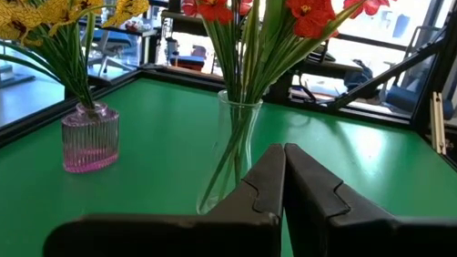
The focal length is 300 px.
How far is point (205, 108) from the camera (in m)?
0.644
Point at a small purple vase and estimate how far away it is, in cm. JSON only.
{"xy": [91, 124], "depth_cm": 34.7}
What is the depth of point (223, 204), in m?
0.062
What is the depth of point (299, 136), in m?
0.596
